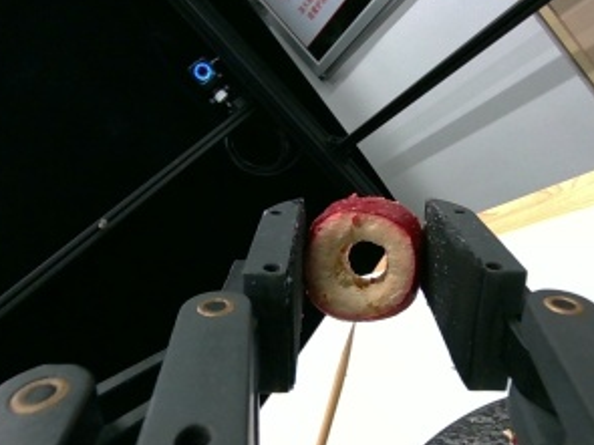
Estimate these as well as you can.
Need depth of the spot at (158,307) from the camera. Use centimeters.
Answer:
~139.9 centimeters
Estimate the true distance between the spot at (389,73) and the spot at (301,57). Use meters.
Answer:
~0.389 meters
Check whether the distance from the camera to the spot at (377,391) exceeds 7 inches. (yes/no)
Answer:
yes
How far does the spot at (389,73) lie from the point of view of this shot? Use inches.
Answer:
~62.8 inches
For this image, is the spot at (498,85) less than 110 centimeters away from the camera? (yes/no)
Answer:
no
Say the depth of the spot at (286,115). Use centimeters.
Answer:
~162.3 centimeters
